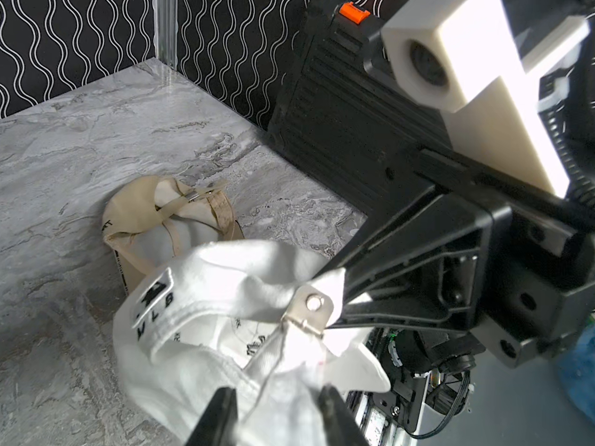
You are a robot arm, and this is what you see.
Find the distance between the spot at x=50, y=39 and the camera.
Somewhere near 53.9 centimetres.
How far from the camera would you say the spot at x=398, y=224 is?
It's roughly 14.8 centimetres from the lens.
Less than 8 centimetres between the lens and the spot at x=569, y=288? Yes or no?
No.
Depth of the spot at x=326, y=166 from the viewer?
Maybe 62.9 centimetres.
The spot at x=1, y=106 vs the spot at x=166, y=89: is the first one farther from the camera? Yes or no?
No.
